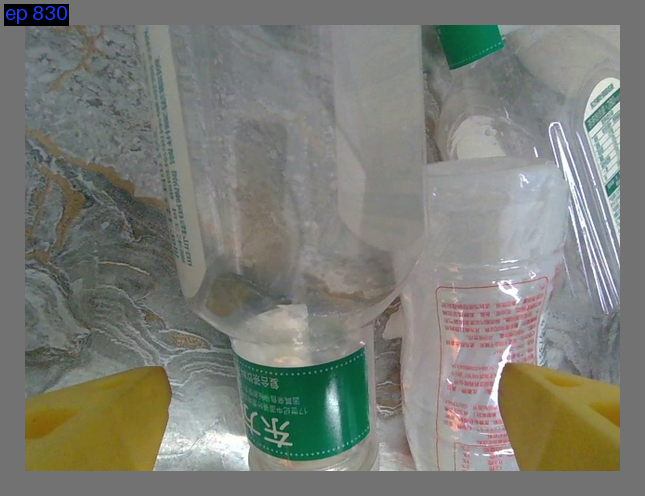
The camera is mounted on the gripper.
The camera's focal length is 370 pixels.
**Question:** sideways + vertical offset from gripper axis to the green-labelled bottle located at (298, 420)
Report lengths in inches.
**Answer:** 0.3 inches to the left, then 0.3 inches down

